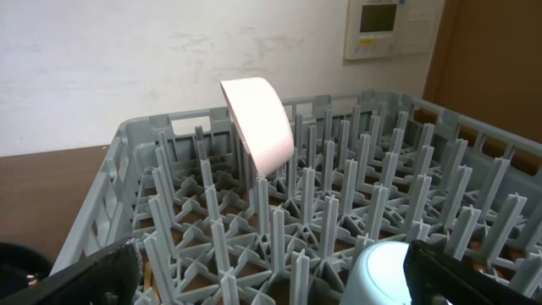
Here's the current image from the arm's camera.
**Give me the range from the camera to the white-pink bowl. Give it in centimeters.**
26.8 centimeters

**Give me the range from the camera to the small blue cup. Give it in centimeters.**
17.1 centimeters

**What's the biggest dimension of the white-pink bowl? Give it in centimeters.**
10.2 centimeters

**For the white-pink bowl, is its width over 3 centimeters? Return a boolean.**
True

